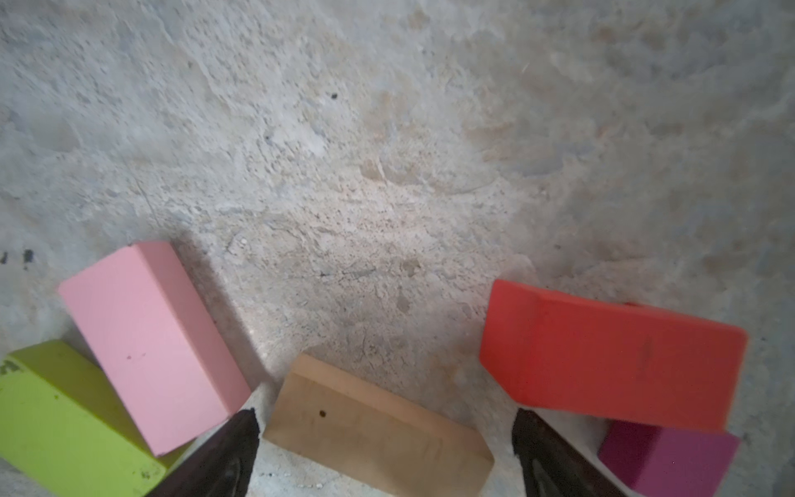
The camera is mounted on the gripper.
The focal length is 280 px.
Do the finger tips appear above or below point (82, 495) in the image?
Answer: Above.
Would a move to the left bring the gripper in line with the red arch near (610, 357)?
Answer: No.
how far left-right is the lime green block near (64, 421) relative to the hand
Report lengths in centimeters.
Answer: 10.1 cm to the left.
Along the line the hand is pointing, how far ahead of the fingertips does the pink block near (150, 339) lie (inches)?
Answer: ~0.3 in.
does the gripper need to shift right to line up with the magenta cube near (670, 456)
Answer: Yes.
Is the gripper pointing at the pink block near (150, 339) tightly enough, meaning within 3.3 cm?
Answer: No.
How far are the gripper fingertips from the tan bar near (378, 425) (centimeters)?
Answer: ~0.4 cm.
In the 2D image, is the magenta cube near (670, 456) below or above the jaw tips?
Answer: Below.
